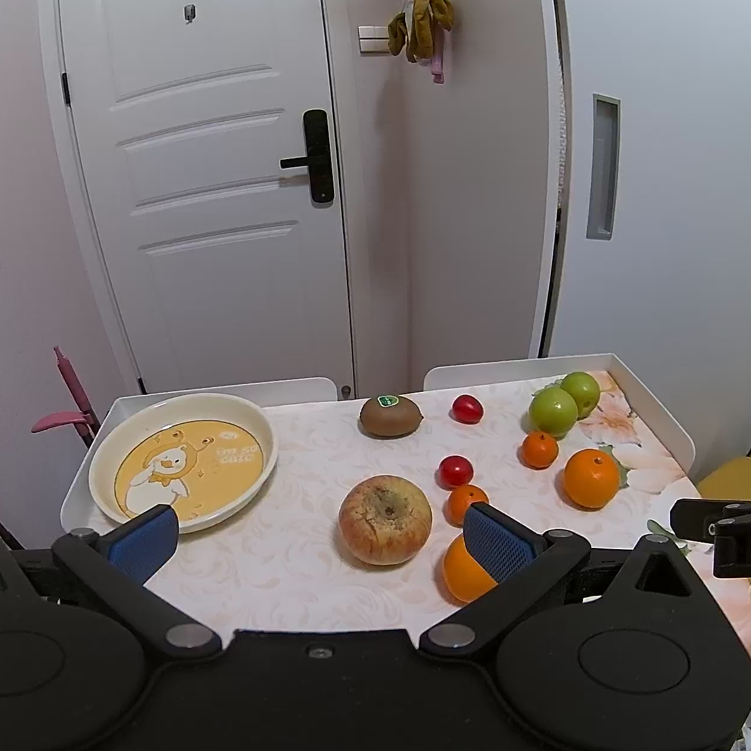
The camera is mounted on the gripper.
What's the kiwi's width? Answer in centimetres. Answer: 4.3 cm
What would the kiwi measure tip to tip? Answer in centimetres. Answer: 6.5 cm
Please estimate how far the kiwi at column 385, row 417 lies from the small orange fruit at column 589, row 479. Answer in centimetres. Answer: 21.1 cm
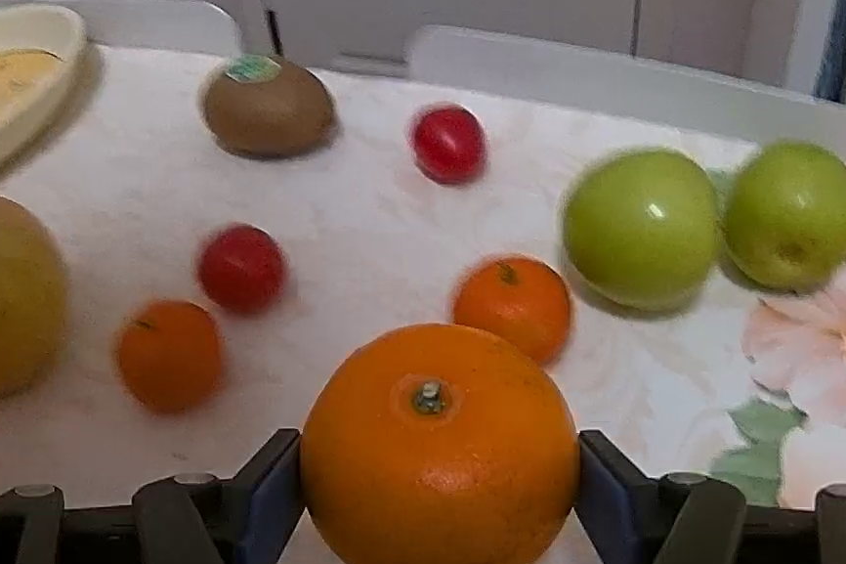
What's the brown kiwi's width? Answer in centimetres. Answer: 4.3 cm
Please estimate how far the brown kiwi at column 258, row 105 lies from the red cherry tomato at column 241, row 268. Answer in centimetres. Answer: 9.1 cm
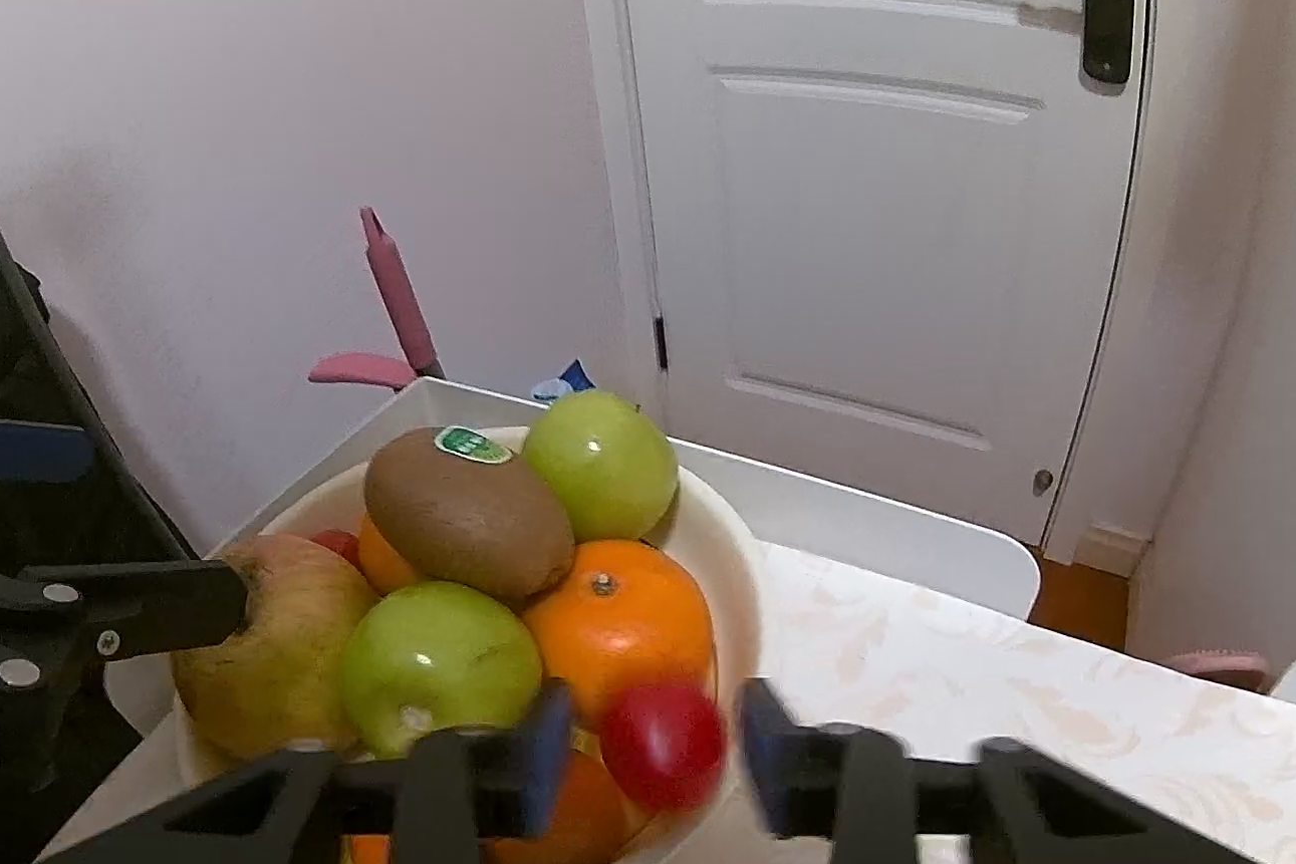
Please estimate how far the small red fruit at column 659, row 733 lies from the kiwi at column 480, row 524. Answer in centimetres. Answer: 8.0 cm
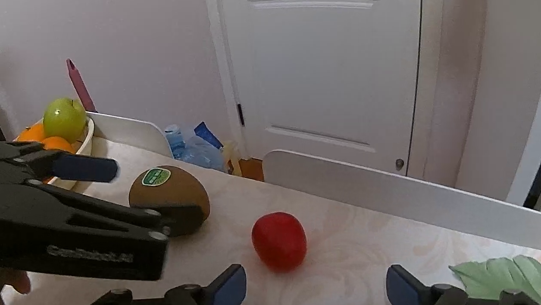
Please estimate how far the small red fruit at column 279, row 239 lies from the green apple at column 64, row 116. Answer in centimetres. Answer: 27.3 cm
